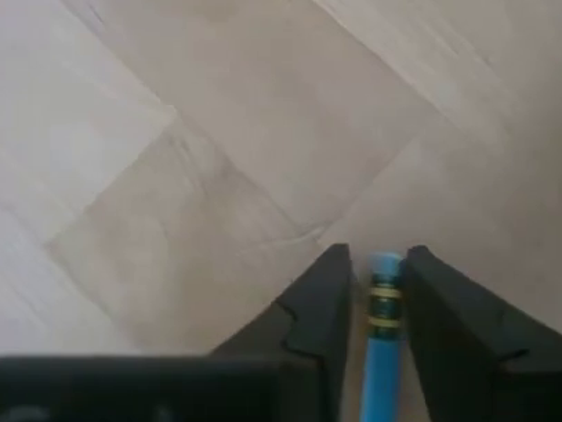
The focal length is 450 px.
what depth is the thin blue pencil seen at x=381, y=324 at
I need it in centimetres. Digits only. 9.4
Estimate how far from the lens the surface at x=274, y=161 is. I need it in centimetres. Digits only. 10.6
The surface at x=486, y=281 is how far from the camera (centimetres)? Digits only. 9.8
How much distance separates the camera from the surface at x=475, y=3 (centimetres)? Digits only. 10.6
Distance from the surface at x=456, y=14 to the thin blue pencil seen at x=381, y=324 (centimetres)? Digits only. 7.7
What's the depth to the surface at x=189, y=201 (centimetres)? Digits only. 10.8
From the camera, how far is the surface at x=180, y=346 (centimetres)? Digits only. 10.4
